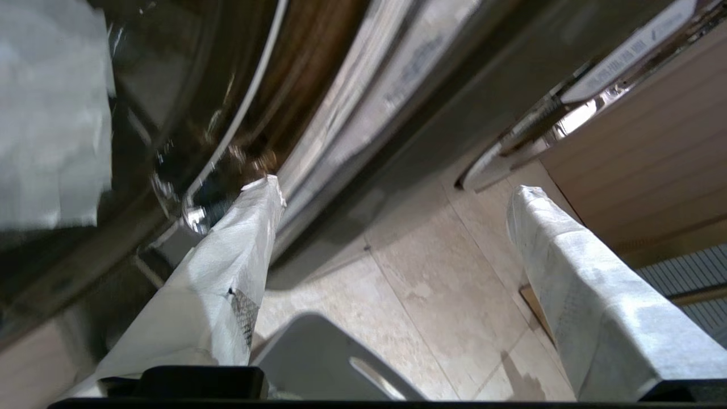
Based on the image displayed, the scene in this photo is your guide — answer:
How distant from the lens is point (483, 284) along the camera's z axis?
0.971 meters

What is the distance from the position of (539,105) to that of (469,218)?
788 mm

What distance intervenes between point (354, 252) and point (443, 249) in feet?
1.412

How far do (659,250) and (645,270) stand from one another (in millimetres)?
66

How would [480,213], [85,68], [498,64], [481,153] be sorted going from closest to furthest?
[85,68], [498,64], [481,153], [480,213]

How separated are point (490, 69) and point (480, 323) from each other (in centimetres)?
77.5

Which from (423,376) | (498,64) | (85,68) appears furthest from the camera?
(423,376)

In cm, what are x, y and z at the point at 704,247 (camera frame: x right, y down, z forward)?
(66.7, 7.2, 71.7)

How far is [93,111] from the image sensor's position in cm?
7.5

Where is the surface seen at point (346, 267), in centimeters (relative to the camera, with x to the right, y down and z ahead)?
(-3.6, 12.0, 77.8)

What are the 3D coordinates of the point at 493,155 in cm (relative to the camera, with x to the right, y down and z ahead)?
(14.0, -5.9, 40.1)

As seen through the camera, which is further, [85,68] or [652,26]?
[652,26]

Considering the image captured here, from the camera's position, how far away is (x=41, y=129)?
6.9 cm

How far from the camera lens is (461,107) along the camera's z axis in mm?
282

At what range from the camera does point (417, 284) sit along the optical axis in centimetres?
85.6

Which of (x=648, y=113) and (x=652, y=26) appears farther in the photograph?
(x=648, y=113)

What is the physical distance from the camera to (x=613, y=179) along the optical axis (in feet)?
4.105

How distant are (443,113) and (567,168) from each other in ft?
4.139

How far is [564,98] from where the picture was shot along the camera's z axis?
31.5 centimetres

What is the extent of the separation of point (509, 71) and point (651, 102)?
117.3 centimetres

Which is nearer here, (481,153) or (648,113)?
(481,153)

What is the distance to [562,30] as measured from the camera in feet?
0.749

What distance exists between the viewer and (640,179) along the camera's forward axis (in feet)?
3.931
